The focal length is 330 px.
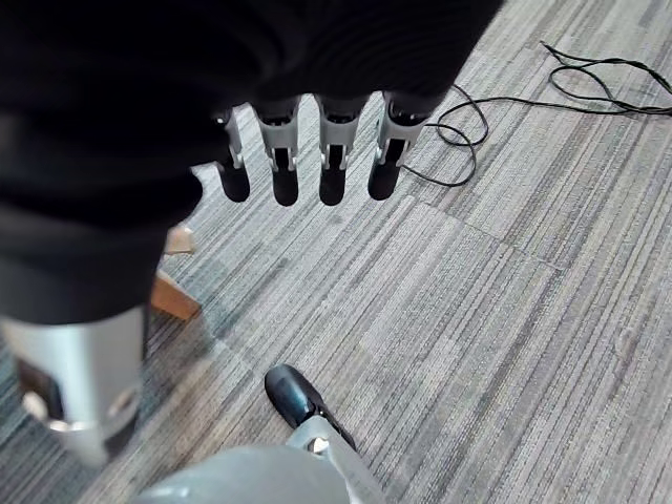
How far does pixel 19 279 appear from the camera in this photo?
9.8cm

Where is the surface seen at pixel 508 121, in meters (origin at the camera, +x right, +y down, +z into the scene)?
(0.376, -0.313, 0.690)

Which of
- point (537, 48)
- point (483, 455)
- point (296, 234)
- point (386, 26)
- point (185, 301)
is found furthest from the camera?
point (537, 48)

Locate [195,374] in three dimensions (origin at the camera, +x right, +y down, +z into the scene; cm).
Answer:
(-22.3, 17.4, 55.3)

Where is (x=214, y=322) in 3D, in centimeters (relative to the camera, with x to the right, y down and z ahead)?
(-20.2, 9.2, 58.4)

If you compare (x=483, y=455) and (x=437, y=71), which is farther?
(x=483, y=455)

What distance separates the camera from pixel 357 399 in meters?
0.514

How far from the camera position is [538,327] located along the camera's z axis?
520 millimetres

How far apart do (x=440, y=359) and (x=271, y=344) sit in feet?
0.912

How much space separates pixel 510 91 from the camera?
718 millimetres

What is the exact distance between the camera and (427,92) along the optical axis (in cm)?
8.1

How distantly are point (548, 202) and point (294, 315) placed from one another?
0.507 metres

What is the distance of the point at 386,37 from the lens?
0.066m

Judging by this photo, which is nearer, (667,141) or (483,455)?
(483,455)

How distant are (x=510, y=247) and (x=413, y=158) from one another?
0.262 meters

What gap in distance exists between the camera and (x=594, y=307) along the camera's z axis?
0.520 metres

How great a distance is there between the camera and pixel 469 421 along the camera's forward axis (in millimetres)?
485

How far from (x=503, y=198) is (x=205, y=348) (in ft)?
1.993

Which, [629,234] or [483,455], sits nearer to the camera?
[483,455]

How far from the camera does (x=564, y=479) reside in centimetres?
44.6

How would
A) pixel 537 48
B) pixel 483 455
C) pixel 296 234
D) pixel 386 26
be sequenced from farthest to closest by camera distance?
pixel 537 48
pixel 296 234
pixel 483 455
pixel 386 26

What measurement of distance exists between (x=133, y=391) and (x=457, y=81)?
857 mm

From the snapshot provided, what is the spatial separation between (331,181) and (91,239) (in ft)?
0.346
